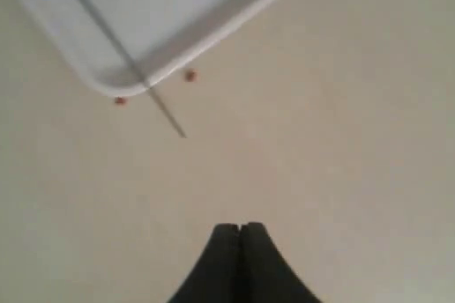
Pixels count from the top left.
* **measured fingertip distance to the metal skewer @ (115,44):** 0.21 metres
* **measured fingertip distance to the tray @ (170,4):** 0.22 metres
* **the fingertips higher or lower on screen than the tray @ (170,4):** lower
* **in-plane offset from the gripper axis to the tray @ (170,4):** left 0.04 metres; up 0.05 metres
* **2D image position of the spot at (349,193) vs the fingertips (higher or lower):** higher
